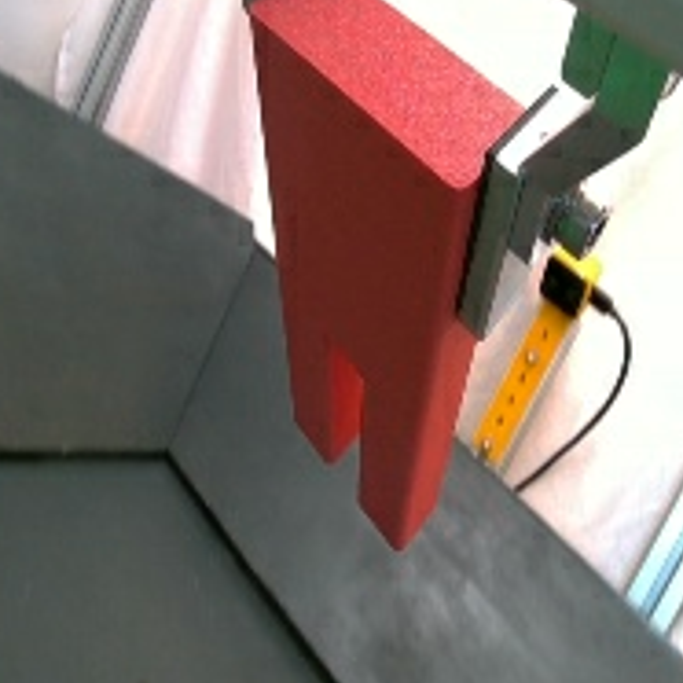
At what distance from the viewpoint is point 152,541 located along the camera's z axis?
429 millimetres

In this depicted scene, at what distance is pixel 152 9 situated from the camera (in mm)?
933

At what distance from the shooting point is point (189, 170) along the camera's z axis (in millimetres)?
863

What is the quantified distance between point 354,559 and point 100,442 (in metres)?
0.214

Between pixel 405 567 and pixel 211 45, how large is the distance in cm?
66.5

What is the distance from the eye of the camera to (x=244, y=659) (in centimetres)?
39.8

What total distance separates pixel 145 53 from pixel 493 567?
81.4 cm

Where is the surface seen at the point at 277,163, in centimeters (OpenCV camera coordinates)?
(-1.6, -3.4, 14.4)

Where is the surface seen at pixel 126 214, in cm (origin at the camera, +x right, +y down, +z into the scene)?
(-18.9, -8.4, 50.2)

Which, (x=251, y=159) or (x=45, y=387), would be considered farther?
(x=251, y=159)

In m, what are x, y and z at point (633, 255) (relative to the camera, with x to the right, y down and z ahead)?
(0.296, -0.066, 0.576)

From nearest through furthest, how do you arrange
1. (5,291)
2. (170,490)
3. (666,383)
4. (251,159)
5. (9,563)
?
(9,563) → (5,291) → (170,490) → (666,383) → (251,159)

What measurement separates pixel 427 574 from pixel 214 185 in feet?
1.875

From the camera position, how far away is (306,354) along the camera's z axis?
0.188 m

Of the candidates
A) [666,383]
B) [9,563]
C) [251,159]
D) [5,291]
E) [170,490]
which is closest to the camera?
[9,563]

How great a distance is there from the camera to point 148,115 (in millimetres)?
935

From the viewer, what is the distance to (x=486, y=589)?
46.6 cm

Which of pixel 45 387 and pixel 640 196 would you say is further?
pixel 640 196

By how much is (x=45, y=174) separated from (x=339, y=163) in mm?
390

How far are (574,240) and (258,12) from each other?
0.074 metres

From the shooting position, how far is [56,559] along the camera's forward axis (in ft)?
1.173

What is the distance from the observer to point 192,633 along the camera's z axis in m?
0.387

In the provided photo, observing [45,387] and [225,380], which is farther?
[225,380]
